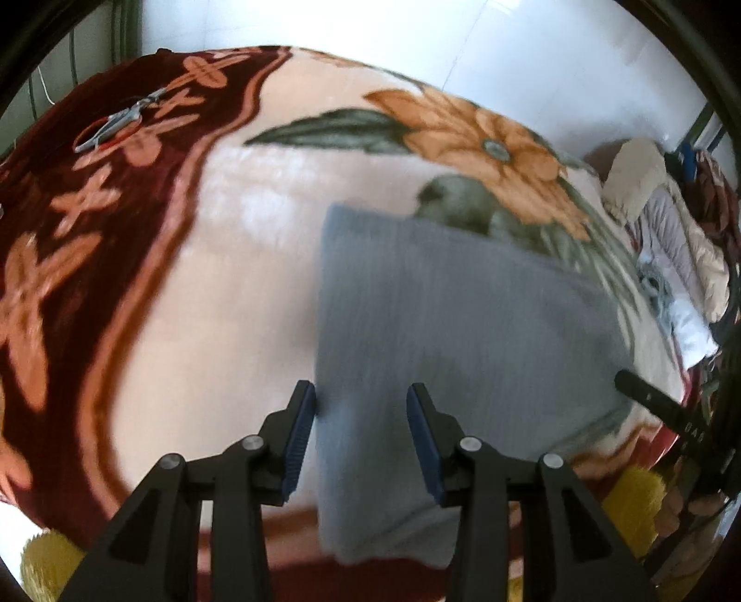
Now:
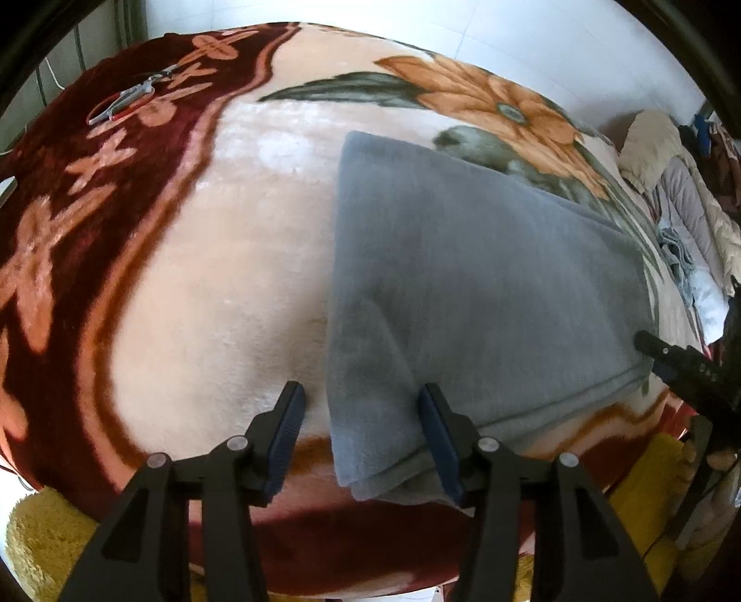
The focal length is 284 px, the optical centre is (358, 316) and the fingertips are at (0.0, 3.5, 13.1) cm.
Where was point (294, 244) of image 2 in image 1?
[278, 330]
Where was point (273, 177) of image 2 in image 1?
[256, 248]
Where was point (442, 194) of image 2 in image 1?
[421, 269]
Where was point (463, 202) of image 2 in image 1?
[441, 275]
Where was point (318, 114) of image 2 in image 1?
[303, 165]
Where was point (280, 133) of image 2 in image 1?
[264, 189]
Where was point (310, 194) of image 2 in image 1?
[292, 272]
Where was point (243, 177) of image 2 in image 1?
[227, 246]
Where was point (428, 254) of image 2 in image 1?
[406, 336]
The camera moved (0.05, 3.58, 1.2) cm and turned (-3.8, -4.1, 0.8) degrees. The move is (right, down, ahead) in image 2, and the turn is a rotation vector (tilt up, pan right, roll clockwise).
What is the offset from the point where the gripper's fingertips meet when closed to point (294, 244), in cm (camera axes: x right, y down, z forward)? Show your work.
Same point in image 1: (278, 330)
Lens distortion: small
Corrected for the turn = (278, 330) rotated by (3.8, 4.1, -0.8) degrees = (300, 312)
Disparity in y = 312 - 244 = 68 px
Pixels from centre = 312 - 316 = -4 px
Depth = (focal length * move down - pixels from centre * move ahead) / disparity = (284 * 3.58 - (-4) * 1.2) / 68 = (1016.72 - (-4.8)) / 68 = 1021.52 / 68 = 15.0 cm
Right of the camera ≈ -3.5 cm
Down from the camera ≈ -4.0 cm
Offset = (right, down, depth) - fingertips = (-3.5, -4.0, 15.0) - (0.0, 3.5, 13.1) = (-3.5, -7.5, 1.9) cm
Is that point where the fingertips would close? no
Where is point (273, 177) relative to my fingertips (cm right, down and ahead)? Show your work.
Same point in image 1: (256, 248)
Lens distortion: too large to triangulate
Depth by eye ≈ 16.7 cm
Right of the camera ≈ -5.7 cm
Down from the camera ≈ -9.3 cm
Offset = (right, down, depth) - fingertips = (-5.7, -9.3, 16.7) - (0.0, 3.5, 13.1) = (-5.7, -12.8, 3.6) cm
Is that point where the fingertips would close? no
